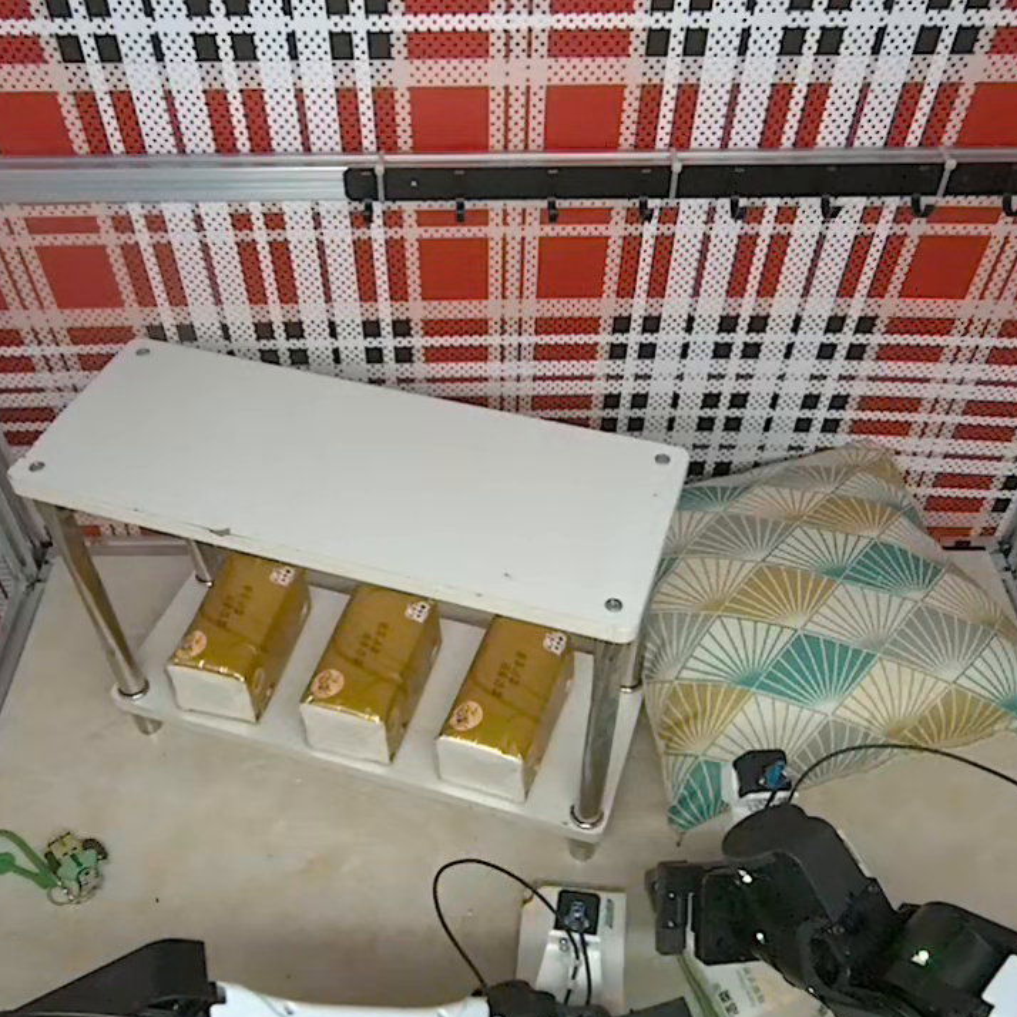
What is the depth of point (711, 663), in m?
0.937
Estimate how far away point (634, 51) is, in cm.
85.4
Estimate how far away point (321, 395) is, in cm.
87.8
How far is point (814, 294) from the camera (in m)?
1.041
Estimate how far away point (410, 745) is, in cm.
97.7
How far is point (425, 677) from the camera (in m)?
1.023
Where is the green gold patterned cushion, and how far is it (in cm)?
(809, 608), 95.3 cm
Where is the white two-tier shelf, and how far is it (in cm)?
(443, 600), 73.9 cm
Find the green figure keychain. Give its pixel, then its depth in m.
(70, 869), 0.954 m
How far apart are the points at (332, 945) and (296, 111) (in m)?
0.719
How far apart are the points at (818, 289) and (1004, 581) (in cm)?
43.1
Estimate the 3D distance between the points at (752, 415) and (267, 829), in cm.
69.0
